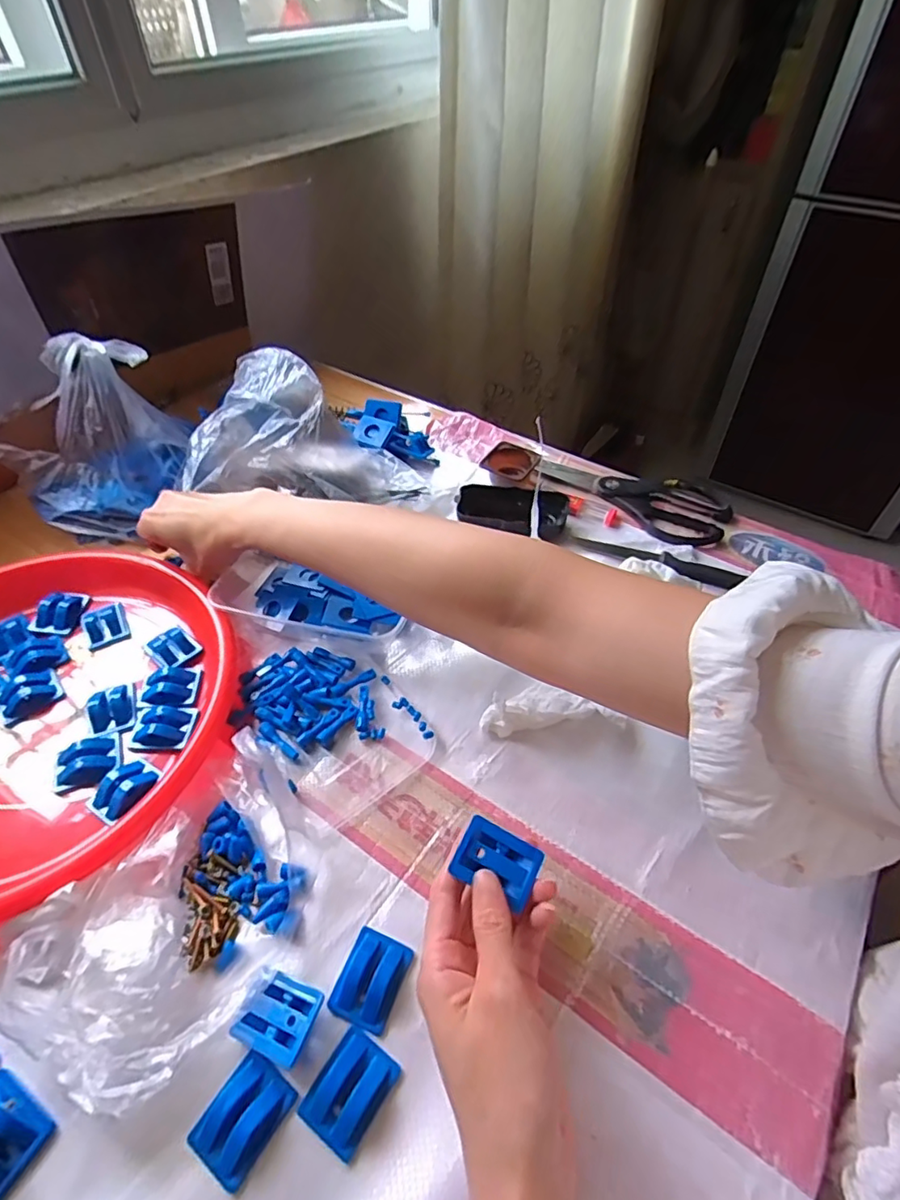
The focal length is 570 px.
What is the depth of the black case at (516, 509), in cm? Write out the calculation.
Edges: (456, 501), (567, 519)
Real span ≈ 11.2 cm
Span in pixels = √((567 - 456)² + (519 - 501)²) = 112 px
Distance from the camera = focal length · real span / span in pixels = 570 · 11.2 / 112 = 57.0 cm
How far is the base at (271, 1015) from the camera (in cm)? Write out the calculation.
Edges: (302, 983), (259, 1053)
Real span ≈ 4.4 cm
Span in pixels = √((302 - 259)² + (1053 - 983)²) = 82 px
Distance from the camera = focal length · real span / span in pixels = 570 · 4.4 / 82 = 30.6 cm
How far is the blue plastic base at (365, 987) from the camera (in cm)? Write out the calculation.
Edges: (391, 938), (351, 1024)
Real span ≈ 5.4 cm
Span in pixels = √((391 - 351)² + (1024 - 938)²) = 95 px
Distance from the camera = focal length · real span / span in pixels = 570 · 5.4 / 95 = 32.4 cm
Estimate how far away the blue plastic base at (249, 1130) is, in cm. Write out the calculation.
Edges: (278, 1069), (207, 1169)
Real span ≈ 6.1 cm
Span in pixels = √((278 - 207)² + (1169 - 1069)²) = 123 px
Distance from the camera = focal length · real span / span in pixels = 570 · 6.1 / 123 = 28.3 cm
